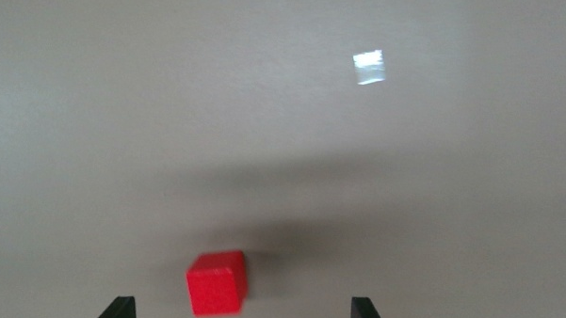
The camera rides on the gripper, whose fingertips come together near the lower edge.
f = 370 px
How far do the fingertips need to slide left or right to match up with the red block, in centimeters?
Answer:
3.8 cm to the left or so.
Report the distance the red block lies ahead of the fingertips along the gripper's heading. Use centimeters.
Answer:
Estimated 18.1 cm.
